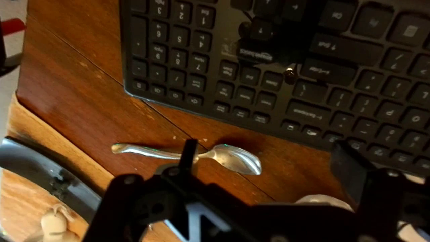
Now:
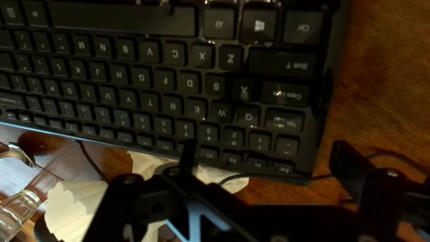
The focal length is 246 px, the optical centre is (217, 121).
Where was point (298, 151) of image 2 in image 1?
out of view
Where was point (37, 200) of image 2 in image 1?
hidden
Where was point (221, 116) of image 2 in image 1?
moved
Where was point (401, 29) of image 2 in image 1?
out of view
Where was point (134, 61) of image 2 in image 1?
out of view
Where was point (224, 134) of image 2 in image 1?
moved
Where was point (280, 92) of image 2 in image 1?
out of view
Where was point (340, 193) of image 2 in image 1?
out of view
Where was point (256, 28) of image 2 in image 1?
out of view
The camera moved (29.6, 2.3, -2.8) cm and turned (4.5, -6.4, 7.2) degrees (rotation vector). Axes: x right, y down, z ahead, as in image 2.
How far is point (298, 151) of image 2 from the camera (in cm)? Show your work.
Match in image 1: out of view, so can't triangulate
Depth: about 16.9 cm
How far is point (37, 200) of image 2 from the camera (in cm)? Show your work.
Match in image 1: hidden, so can't triangulate
Depth: about 37.7 cm
